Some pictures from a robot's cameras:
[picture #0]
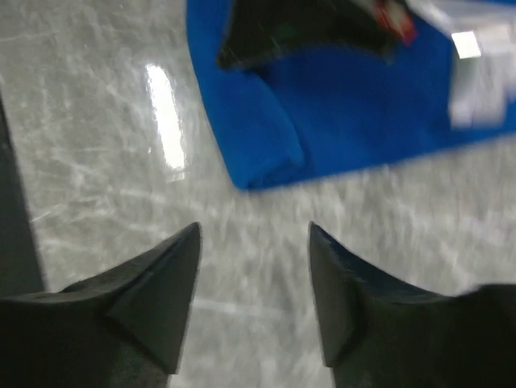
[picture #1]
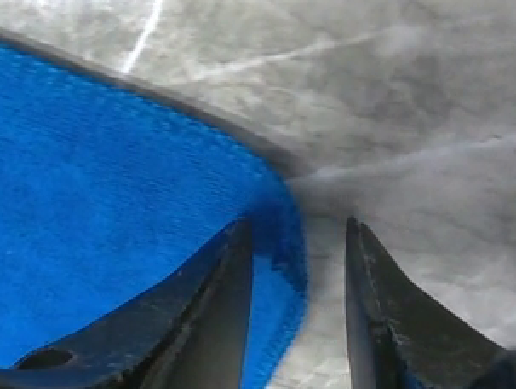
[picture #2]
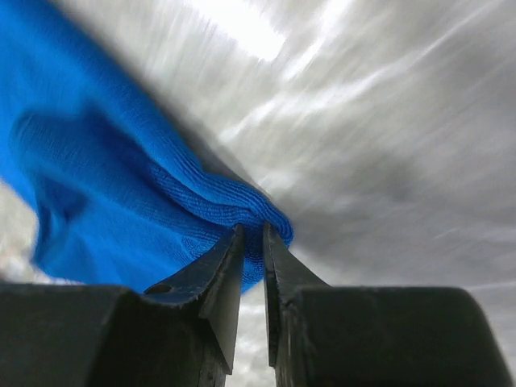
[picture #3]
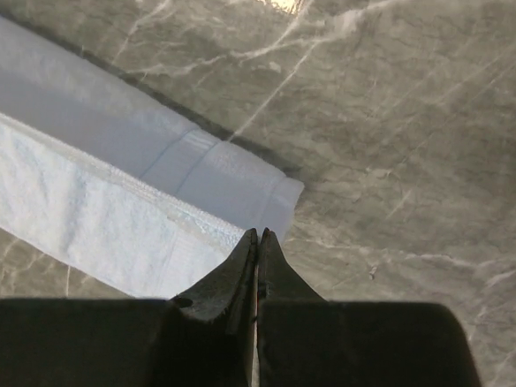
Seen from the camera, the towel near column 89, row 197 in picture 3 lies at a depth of 31.8 centimeters.
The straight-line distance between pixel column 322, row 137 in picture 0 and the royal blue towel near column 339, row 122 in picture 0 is 1.9 centimeters.
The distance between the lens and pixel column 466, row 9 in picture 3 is 19.9 centimeters.
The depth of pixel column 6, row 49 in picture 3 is 27.9 centimeters.
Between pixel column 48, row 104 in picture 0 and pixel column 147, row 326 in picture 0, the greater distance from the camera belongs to pixel column 48, row 104 in picture 0.
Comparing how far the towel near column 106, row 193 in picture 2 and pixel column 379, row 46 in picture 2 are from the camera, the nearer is pixel column 379, row 46 in picture 2.
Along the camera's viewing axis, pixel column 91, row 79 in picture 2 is 13.3 centimeters out.
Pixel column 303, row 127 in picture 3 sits 25.1 centimeters from the camera.
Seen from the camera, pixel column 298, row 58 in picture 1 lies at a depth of 12.8 centimeters.
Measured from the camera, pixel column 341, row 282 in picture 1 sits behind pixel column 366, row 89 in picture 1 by 3.2 centimeters.
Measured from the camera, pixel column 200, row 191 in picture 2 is 14.3 centimeters away.
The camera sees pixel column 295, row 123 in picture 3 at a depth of 25.1 centimeters.
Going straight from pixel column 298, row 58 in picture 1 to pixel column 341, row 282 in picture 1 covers 6.0 centimeters.
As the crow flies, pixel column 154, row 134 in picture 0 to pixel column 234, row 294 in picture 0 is 15.2 centimeters.
